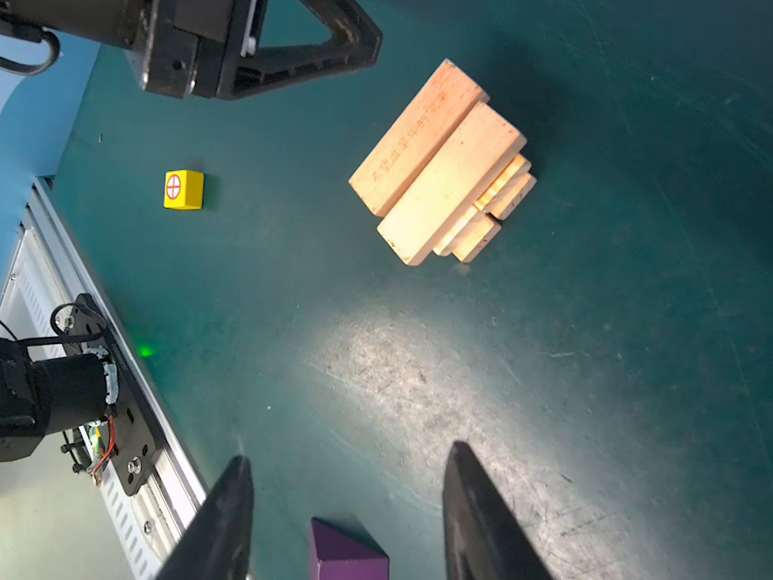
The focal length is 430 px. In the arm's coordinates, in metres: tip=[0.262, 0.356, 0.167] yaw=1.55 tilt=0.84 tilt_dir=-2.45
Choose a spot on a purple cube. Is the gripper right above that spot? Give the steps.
Purple cube: pixel (348, 569)
Where the gripper would land: (502, 370)
Offset right in the image ~ -0.086 m
Offset up in the image ~ -0.108 m
Image right, in the arm's axes = (cos(yaw), sin(yaw)) = (cos(1.55), sin(1.55)) = (0.021, 1.000)
Image up, in the arm's axes = (-sin(yaw), cos(yaw)) = (-1.000, 0.021)
Move = offset right * image right + offset up * image up = -0.086 * (0.021, 1.000) + (-0.108) * (-1.000, 0.021) = (0.106, -0.088) m
Goal = tip + move = (0.262, 0.356) + (0.106, -0.088) = (0.368, 0.268) m
Distance to move = sqrt(0.106**2 + (-0.088)**2) = 0.138 m
Lined up (within 0.02 m)? 0.138 >= 0.02, so no
